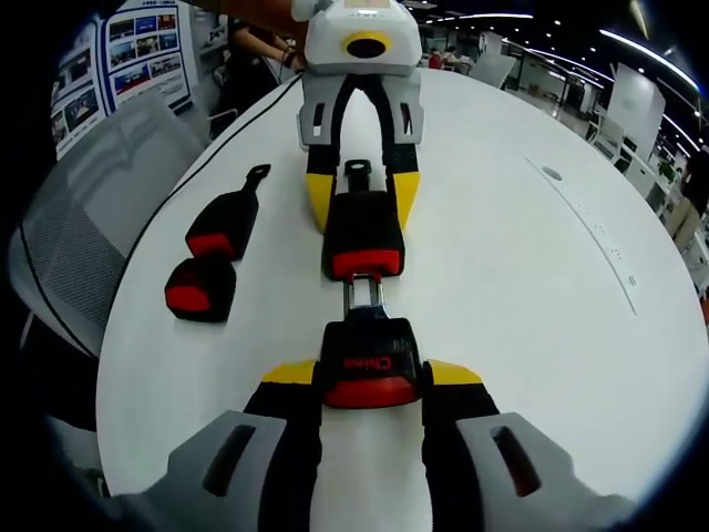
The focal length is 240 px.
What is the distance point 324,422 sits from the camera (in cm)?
10.2

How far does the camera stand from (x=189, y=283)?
0.419 feet

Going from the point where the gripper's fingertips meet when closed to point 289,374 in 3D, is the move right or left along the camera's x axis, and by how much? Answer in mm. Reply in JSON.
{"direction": "left", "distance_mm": 35}

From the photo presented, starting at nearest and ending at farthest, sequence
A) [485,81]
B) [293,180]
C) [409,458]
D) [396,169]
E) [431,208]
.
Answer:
[409,458], [396,169], [431,208], [293,180], [485,81]

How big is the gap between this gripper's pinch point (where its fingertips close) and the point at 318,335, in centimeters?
3.6

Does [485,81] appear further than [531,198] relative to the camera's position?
Yes

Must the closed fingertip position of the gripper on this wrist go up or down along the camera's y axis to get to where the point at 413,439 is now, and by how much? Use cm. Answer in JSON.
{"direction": "down", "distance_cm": 3.1}

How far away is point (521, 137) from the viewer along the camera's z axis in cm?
36.5

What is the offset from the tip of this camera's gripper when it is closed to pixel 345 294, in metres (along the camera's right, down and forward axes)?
(-0.015, -0.040, 0.027)

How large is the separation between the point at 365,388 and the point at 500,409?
3.28 inches

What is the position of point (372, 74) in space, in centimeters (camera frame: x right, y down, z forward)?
(0.8, -13.9, 13.5)

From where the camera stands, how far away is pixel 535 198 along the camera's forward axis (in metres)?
0.223

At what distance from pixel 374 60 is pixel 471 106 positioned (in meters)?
0.543

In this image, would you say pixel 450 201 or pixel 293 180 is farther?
pixel 293 180

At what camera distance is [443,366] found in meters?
0.094

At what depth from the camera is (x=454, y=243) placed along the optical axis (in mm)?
178

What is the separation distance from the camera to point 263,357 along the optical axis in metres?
0.125

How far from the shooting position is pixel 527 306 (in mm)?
139

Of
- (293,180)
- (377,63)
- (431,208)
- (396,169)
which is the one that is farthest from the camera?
(293,180)

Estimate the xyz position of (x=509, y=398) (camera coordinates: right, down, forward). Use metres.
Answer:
(0.088, 0.082, 0.102)

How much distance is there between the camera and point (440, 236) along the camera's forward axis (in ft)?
0.600

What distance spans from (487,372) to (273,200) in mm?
236

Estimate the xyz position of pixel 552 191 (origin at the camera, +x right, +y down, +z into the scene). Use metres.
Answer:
(0.267, -0.098, 0.238)

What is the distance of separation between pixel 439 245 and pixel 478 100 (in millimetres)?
712

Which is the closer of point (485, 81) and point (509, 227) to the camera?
point (509, 227)

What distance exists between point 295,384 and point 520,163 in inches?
15.45
